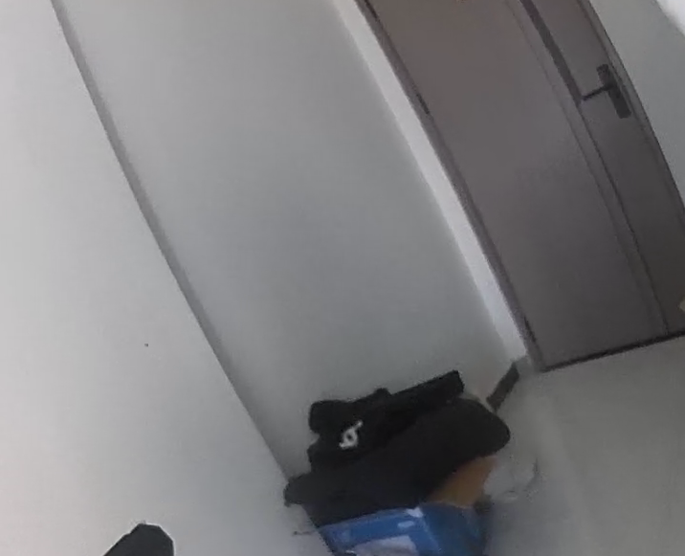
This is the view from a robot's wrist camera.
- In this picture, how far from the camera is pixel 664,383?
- It's 173.3 centimetres away.
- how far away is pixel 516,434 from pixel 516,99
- About 129.2 centimetres apart.
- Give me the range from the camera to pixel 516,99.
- I'd estimate 219.4 centimetres.
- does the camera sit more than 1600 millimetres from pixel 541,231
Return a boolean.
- true
